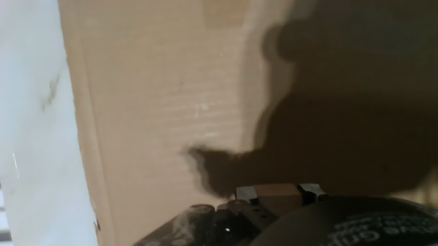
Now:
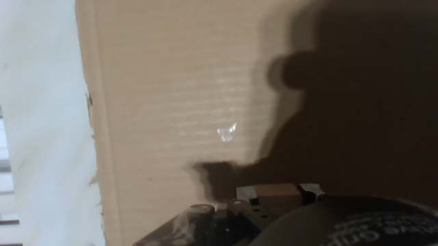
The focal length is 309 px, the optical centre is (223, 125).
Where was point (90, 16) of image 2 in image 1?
[95, 147]
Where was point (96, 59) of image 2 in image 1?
[103, 188]
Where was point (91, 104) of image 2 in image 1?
[99, 230]
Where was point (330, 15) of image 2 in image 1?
[330, 141]
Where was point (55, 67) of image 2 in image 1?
[62, 194]
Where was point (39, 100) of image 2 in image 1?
[48, 225]
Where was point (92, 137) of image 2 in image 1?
out of view
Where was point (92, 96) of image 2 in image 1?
[100, 223]
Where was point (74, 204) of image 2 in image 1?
out of view
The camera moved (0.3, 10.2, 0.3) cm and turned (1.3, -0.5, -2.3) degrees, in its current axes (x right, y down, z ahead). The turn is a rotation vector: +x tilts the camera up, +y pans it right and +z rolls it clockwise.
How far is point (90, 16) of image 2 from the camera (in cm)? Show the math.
In image 1: (95, 147)
Lens distortion: small
With the camera's turn undone = (95, 147) rotated by (-1.3, 0.5, 2.3) degrees = (97, 149)
Disparity in y = 149 - 16 = 133 px
Pixels from centre = 149 - 125 = 24 px
Depth = (focal length * move down - pixels from centre * move ahead) / disparity = (309 * 10.2 - 24 * 0.3) / 133 = (3151.8 - 7.2) / 133 = 3144.6 / 133 = 23.6 cm
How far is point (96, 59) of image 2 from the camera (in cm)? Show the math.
In image 1: (103, 188)
Lens distortion: small
With the camera's turn undone = (103, 188) rotated by (-1.3, 0.5, 2.3) degrees = (103, 190)
Disparity in y = 190 - 59 = 131 px
Pixels from centre = 190 - 125 = 65 px
Depth = (focal length * move down - pixels from centre * move ahead) / disparity = (309 * 10.2 - 65 * 0.3) / 131 = (3151.8 - 19.5) / 131 = 3132.3 / 131 = 23.9 cm
